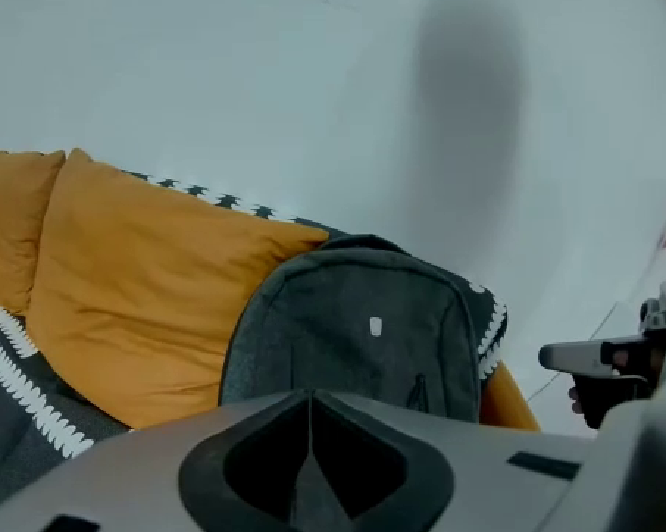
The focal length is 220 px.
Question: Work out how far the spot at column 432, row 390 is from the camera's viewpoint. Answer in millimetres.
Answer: 259 mm or so.

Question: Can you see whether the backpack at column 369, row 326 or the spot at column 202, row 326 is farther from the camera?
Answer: That would be the backpack at column 369, row 326.

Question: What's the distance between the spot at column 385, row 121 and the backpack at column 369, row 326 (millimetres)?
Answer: ~310 mm

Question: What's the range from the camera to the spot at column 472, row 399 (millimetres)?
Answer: Approximately 251 mm.

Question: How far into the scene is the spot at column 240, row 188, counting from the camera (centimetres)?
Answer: The depth is 36.3 cm.

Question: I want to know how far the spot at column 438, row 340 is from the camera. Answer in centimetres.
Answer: It's roughly 28.4 cm from the lens.

